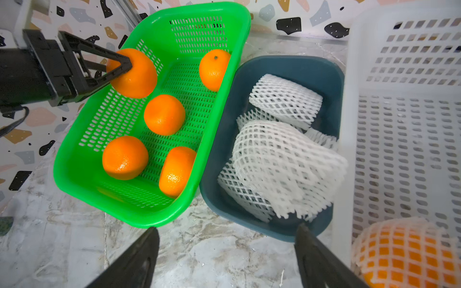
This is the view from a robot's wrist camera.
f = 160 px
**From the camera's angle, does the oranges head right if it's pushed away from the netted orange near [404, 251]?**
no

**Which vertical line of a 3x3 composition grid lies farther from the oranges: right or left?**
right

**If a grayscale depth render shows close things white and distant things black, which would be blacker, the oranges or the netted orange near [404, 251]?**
the oranges

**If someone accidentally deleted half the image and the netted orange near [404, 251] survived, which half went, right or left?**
left

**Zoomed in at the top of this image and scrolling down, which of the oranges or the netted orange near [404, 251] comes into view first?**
the oranges

